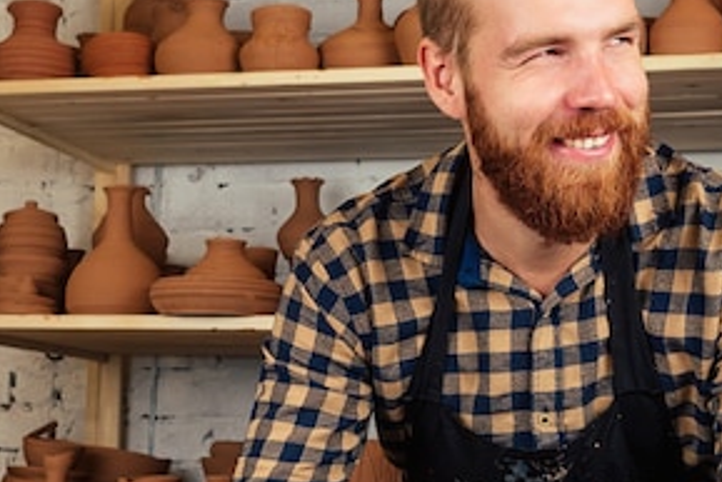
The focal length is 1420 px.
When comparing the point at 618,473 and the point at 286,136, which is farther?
the point at 286,136

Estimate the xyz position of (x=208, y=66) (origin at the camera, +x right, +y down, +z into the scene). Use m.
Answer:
(-0.35, -0.41, 3.34)

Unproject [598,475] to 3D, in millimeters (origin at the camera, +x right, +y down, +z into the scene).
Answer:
(345, 341, 2033)

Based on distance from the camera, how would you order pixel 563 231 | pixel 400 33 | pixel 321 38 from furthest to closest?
pixel 321 38, pixel 400 33, pixel 563 231

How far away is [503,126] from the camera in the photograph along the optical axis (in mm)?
2006

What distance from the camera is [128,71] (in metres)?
3.38

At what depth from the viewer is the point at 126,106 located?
346 centimetres

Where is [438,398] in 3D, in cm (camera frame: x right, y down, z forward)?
(11, 23, 209)

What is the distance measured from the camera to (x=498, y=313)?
2103 millimetres

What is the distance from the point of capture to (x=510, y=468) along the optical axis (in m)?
2.06

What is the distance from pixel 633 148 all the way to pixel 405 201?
1.43ft

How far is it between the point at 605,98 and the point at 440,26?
344 mm

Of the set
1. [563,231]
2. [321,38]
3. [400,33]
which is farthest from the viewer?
[321,38]

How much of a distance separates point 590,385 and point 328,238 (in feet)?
1.55

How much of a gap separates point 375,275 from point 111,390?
1.94 meters

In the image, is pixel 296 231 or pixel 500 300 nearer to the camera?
pixel 500 300

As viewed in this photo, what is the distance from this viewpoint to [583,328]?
2.06m

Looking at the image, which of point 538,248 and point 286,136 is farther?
point 286,136

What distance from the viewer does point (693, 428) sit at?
202 cm

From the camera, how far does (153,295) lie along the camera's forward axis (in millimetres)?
3269

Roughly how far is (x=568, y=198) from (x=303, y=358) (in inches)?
19.2

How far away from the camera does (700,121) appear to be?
11.1 ft

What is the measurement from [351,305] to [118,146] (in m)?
1.83
